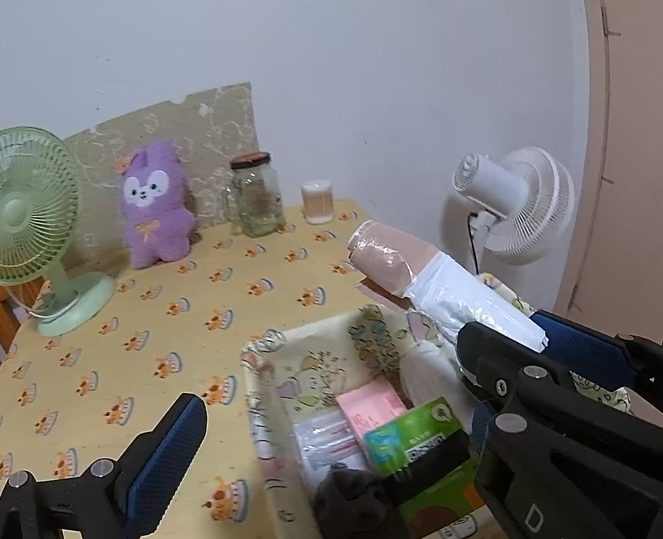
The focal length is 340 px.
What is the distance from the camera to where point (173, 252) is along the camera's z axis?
21.82 inches

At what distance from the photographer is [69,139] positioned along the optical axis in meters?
0.484

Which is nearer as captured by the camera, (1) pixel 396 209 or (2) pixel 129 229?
(2) pixel 129 229

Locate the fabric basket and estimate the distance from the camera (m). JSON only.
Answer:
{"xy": [272, 357], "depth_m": 0.210}

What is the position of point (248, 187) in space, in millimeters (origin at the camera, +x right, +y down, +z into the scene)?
(-141, -142, 557)

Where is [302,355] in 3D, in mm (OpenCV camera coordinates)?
(-19, 56, 217)

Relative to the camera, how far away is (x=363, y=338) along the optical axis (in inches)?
8.89

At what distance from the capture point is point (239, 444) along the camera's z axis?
0.808 feet

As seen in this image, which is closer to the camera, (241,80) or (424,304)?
(424,304)

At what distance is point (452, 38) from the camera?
64.0 centimetres

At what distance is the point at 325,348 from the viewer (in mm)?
221

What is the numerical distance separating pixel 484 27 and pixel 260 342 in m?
0.908

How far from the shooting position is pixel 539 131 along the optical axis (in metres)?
0.832

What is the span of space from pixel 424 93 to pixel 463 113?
12.3cm

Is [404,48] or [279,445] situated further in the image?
[404,48]

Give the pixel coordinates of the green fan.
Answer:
(15,214)

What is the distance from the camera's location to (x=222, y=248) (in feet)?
1.891

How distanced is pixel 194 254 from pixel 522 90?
36.74 inches

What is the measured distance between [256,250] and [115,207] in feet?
1.085
